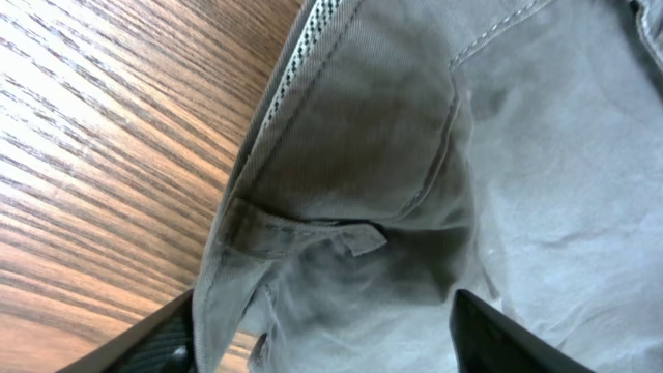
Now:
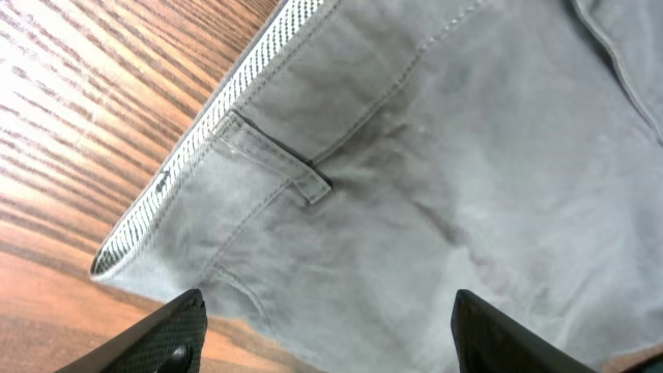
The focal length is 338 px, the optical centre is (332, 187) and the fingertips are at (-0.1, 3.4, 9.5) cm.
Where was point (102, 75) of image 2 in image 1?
[81, 125]
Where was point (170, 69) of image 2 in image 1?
[161, 119]
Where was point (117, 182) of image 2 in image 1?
[102, 235]
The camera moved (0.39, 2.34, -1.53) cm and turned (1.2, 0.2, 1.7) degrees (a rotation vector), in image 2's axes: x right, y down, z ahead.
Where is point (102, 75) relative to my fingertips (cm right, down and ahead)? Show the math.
In image 1: (81, 125)
Lens distortion: small
With the camera's turn undone = (81, 125) rotated by (-1.2, -0.2, -1.7) degrees = (78, 140)
Shift in y = 140 - 75 = 65 px
Pixels from centre = 140 - 187 = -47 px
Depth = (focal length × move down - pixels from centre × move ahead) / shift = (338 × 2.34 - (-47) × (-1.53)) / 65 = (790.92 - 71.91) / 65 = 719.01 / 65 = 11.1 cm
Right of the camera = (x - centre x) × depth / focal length = (102 - 332) × 11.1 / 338 = -7.6 cm
Down from the camera = (y - centre y) × depth / focal length = (75 - 187) × 11.1 / 338 = -3.7 cm
From the fingertips = (right, down, depth) - fingertips = (-7.6, -3.7, 11.1) - (-0.1, 3.4, 9.5) = (-7.5, -7.1, 1.6) cm
Would closing now pinch that exact spot? no
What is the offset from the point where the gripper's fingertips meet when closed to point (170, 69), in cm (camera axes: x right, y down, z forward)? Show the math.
In image 1: (161, 119)
Lens distortion: small
With the camera's turn undone = (161, 119) rotated by (-1.2, -0.2, -1.7) degrees = (158, 131)
Shift in y = 131 - 69 = 62 px
Pixels from centre = 131 - 187 = -56 px
Depth = (focal length × move down - pixels from centre × move ahead) / shift = (338 × 2.34 - (-56) × (-1.53)) / 62 = (790.92 - 85.68) / 62 = 705.24 / 62 = 11.4 cm
Right of the camera = (x - centre x) × depth / focal length = (170 - 332) × 11.4 / 338 = -5.5 cm
Down from the camera = (y - centre y) × depth / focal length = (69 - 187) × 11.4 / 338 = -4.0 cm
From the fingertips = (right, down, depth) - fingertips = (-5.5, -4.0, 11.4) - (-0.1, 3.4, 9.5) = (-5.4, -7.4, 1.9) cm
Would closing now pinch that exact spot? no
